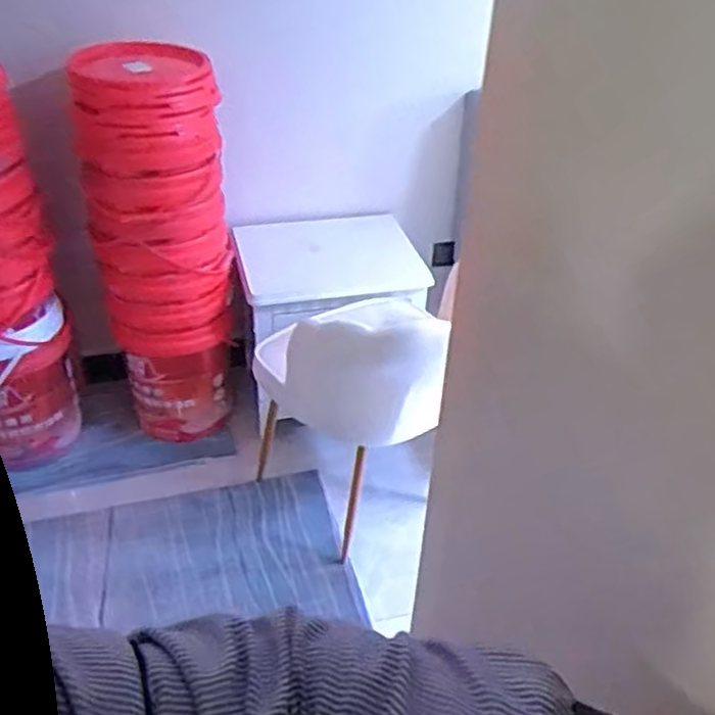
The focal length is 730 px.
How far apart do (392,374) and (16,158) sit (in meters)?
0.88

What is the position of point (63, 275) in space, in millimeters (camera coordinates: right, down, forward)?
(-658, -184, 1639)

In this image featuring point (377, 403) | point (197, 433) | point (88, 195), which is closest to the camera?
point (377, 403)

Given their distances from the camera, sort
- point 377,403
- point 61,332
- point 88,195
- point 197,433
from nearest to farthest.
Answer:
point 377,403 < point 88,195 < point 61,332 < point 197,433

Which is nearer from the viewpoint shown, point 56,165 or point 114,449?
point 56,165

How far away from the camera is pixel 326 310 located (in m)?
1.76

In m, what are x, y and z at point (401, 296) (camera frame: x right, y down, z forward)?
(0.108, -0.148, 1.786)

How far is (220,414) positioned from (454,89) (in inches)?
41.73

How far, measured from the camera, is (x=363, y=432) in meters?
1.47

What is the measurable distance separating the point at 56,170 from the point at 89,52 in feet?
0.87

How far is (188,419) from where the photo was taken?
6.348 ft

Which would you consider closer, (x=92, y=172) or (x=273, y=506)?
(x=92, y=172)

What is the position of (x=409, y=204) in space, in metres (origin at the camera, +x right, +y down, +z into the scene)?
(0.148, -0.439, 2.101)

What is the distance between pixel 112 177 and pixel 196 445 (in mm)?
744

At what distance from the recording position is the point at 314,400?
1480 mm

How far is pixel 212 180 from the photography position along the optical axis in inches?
62.41

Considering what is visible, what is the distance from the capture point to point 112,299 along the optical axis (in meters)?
1.70

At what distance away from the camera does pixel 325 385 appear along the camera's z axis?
1426 millimetres

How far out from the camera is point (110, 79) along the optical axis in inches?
56.38

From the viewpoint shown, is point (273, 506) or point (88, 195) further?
point (273, 506)

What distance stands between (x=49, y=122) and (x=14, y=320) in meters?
0.43

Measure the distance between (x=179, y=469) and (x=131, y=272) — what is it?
545 millimetres

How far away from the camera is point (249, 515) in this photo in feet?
5.97
